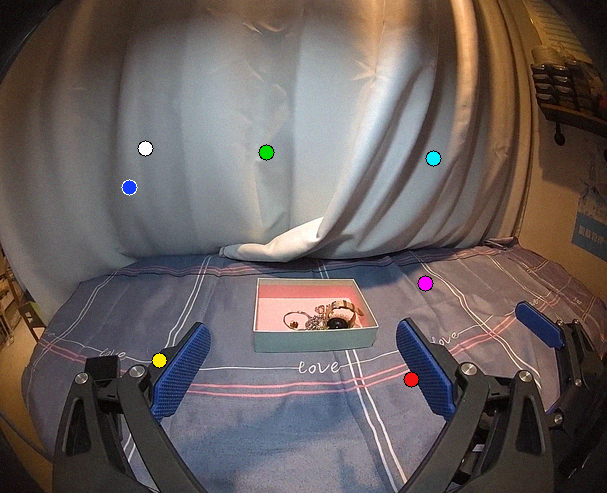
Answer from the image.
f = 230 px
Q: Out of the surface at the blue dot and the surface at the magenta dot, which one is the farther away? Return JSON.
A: {"result": "surface at the magenta dot"}
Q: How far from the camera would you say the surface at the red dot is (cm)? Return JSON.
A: {"result_cm": 29.2}
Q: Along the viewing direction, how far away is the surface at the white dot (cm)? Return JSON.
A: {"result_cm": 36.5}
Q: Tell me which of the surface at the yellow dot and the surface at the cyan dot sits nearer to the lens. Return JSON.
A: {"result": "surface at the yellow dot"}
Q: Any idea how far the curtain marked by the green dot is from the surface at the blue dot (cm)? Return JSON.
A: {"result_cm": 33.6}
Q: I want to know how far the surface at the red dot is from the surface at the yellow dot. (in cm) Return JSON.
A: {"result_cm": 34.5}
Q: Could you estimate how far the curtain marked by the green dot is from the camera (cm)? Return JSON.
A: {"result_cm": 48.9}
